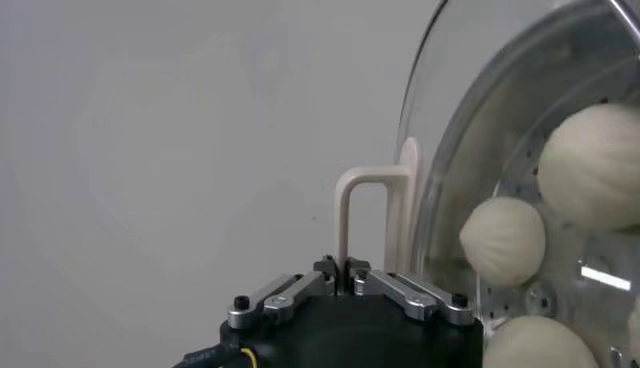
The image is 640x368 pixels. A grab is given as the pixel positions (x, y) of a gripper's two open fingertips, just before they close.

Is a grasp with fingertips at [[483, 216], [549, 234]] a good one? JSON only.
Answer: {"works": true}

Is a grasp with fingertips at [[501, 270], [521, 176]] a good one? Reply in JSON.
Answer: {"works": false, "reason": "finger_hits_object"}

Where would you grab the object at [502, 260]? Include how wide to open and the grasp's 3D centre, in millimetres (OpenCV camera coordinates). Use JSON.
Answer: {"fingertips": [[495, 291], [513, 190]], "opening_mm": 90, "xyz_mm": [159, 47, 286]}

